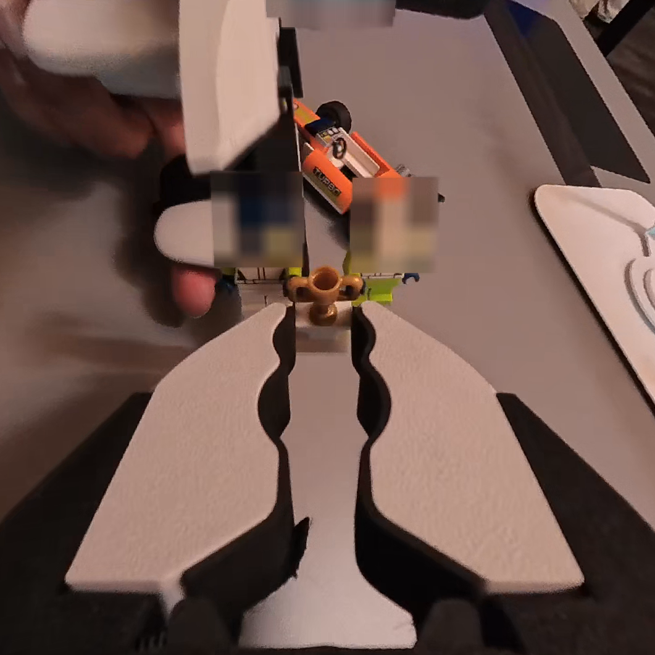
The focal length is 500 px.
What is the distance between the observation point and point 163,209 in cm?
19.2

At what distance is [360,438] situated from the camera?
205 millimetres

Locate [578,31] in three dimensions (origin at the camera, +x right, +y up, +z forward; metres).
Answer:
(0.301, 0.354, 0.612)

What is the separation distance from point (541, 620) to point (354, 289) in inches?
3.43

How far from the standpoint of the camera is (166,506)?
0.236 feet

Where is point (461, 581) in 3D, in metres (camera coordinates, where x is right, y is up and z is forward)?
(0.017, -0.033, 0.063)

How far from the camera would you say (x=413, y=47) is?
0.401m

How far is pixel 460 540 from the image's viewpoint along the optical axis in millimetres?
67

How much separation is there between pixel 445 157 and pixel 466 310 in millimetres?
127

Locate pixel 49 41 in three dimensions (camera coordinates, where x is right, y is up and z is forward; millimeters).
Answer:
(-61, 62, 110)

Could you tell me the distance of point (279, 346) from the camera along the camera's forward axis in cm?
11.2

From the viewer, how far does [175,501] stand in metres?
0.073

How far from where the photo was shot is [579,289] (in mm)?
331

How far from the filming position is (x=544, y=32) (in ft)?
1.822
